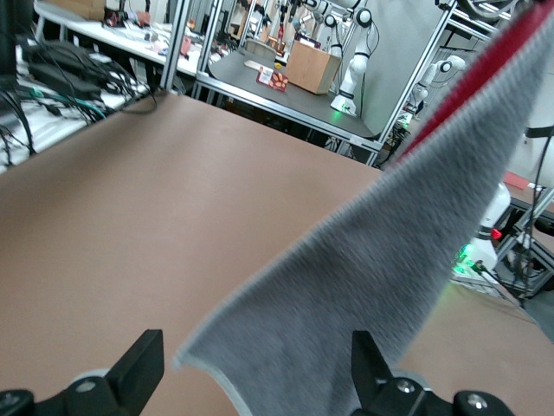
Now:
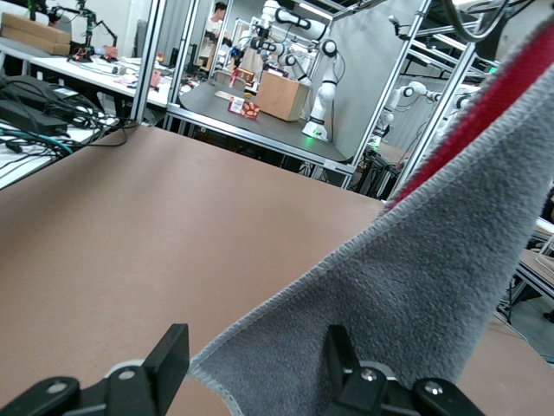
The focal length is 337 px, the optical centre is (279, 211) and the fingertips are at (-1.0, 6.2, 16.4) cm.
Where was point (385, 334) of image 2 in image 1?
[363, 292]
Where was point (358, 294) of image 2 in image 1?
[341, 260]
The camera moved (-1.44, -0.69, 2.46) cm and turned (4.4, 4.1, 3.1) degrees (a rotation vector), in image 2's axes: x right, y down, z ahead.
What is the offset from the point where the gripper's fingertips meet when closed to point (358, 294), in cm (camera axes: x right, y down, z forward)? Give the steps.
In image 1: (341, 260)
Lens distortion: small
With the camera's turn undone = (341, 260) rotated by (-4.4, -4.1, -3.1) degrees = (320, 283)
Disparity in x = 320 - 358 = -38 px
Pixels from centre = 320 - 279 = 41 px
Depth = (focal length * move right - pixels from centre * move ahead) / disparity = (337 * (-1.44) - 41 * 2.46) / (-38) = (-485.28 - 100.86) / (-38) = -586.14 / (-38) = 15.4 cm
Right of the camera = (x - centre x) * depth / focal length = (358 - 279) * 15.4 / 337 = 3.6 cm
Down from the camera = (y - centre y) * depth / focal length = (294 - 211) * 15.4 / 337 = 3.8 cm
From the fingertips = (right, down, depth) - fingertips = (3.6, 3.8, 15.4) - (-1.0, 6.2, 16.4) = (4.6, -2.4, -1.0) cm
Between the fingers? no
